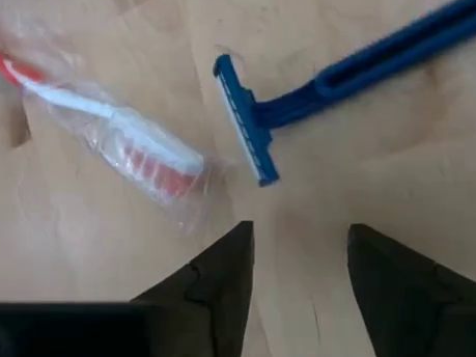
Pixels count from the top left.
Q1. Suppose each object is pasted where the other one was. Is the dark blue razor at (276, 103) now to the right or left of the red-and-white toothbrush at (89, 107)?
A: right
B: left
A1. B

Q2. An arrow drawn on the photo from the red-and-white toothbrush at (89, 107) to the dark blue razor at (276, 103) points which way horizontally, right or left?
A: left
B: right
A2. B

